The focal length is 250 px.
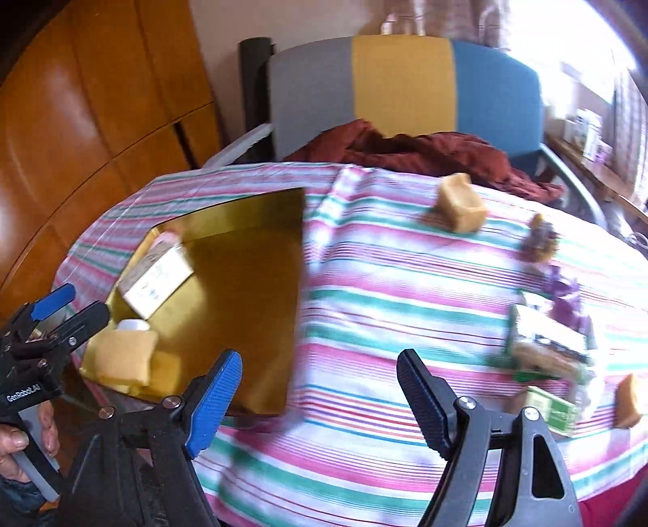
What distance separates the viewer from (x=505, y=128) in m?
0.573

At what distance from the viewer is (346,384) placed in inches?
7.68

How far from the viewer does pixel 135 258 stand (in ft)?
1.004

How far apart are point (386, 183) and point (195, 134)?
1183 millimetres

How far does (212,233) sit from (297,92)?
810 millimetres

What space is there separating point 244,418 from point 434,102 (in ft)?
3.250

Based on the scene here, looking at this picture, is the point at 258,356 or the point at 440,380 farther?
the point at 258,356

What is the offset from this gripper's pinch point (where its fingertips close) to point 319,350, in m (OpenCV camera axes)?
(0.000, 0.024, 0.090)

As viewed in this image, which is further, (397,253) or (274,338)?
(397,253)

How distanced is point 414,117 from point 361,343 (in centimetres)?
86.9

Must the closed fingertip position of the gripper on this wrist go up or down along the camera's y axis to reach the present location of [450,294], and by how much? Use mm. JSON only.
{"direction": "up", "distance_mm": 24}

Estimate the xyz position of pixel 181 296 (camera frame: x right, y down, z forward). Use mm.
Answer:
(-183, 18, 296)

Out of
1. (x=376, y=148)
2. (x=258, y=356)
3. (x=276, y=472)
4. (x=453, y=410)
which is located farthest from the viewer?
(x=376, y=148)

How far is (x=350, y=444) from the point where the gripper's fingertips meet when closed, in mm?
96

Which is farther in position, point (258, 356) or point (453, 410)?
point (258, 356)

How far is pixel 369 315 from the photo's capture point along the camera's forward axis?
0.236 meters

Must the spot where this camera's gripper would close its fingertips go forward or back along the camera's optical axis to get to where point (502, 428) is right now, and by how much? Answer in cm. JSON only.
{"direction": "back", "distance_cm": 7.3}

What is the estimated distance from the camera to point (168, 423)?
6.0cm

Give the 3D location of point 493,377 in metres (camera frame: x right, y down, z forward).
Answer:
(0.160, 0.086, 0.173)

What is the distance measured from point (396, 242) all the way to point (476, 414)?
25.7 cm

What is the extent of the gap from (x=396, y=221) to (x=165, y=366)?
1.128ft

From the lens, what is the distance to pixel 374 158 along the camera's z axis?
1.610 feet

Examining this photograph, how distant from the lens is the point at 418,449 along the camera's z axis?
149 millimetres

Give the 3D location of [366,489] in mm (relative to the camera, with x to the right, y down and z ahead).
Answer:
(36, 153, 135)

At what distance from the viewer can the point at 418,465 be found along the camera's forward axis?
14.0cm

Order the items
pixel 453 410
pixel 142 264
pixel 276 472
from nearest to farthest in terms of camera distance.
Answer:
pixel 453 410 < pixel 276 472 < pixel 142 264

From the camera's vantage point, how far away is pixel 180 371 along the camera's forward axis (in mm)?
225
